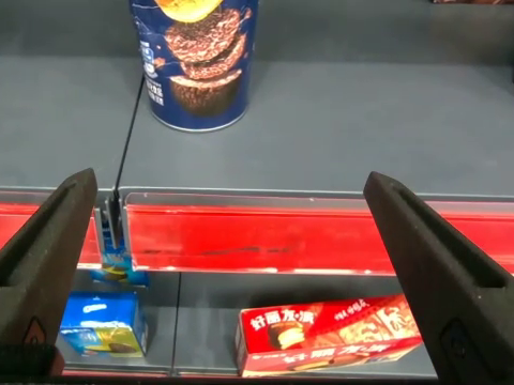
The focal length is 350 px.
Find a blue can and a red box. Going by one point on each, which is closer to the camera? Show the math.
Blue can: at (193, 64), depth ≈ 19.0 cm
Red box: at (328, 332), depth ≈ 44.5 cm
Comparison: 19.0 < 44.5
Closer to the camera: blue can
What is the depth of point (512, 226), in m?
0.190
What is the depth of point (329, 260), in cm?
19.9
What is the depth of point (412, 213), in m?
0.101
